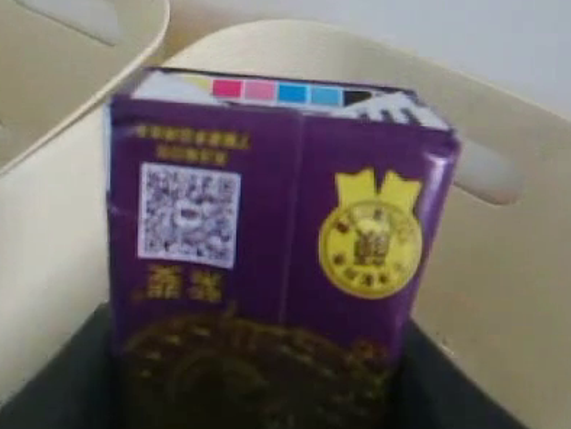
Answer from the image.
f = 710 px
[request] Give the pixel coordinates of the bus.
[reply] No bus in this image.
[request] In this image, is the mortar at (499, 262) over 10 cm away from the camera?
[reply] No mortar in view.
[request] If you stretched a string from the carton at (271, 267) straight to the surface at (138, 286), how long would it be (centimetres)?
[reply] 1.7 cm.
